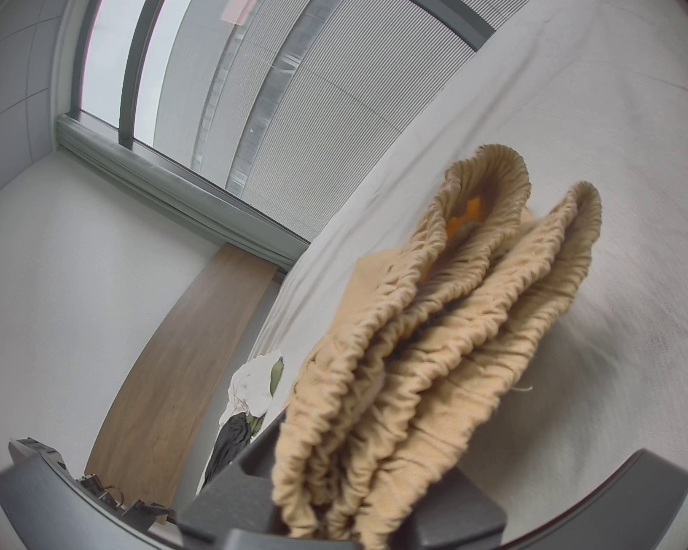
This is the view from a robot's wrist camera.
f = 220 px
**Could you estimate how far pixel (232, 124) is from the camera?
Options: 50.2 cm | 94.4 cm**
94.4 cm

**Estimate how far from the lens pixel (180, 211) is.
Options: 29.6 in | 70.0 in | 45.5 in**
45.5 in

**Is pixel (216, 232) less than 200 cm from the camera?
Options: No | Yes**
Yes

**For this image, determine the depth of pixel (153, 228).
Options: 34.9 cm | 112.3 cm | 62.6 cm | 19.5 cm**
112.3 cm

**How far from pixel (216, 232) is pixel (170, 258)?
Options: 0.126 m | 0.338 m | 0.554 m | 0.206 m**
0.338 m

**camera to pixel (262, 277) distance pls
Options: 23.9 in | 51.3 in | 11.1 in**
51.3 in

